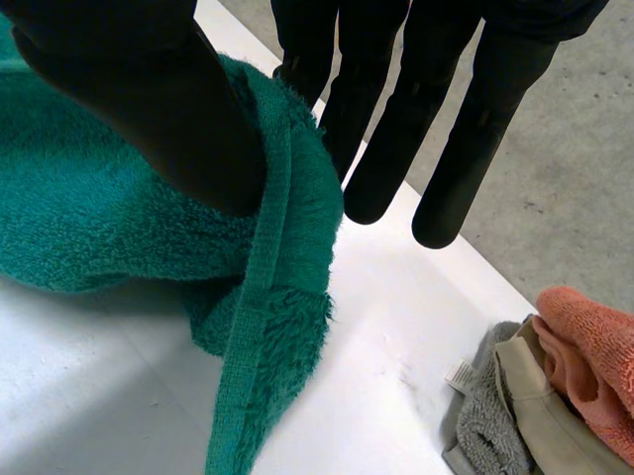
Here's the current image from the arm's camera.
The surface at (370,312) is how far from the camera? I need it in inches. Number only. 13.6
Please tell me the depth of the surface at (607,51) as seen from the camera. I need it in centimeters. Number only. 49.7
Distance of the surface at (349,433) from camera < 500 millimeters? yes
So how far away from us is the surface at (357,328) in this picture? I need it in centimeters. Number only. 32.0
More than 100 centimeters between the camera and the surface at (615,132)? no
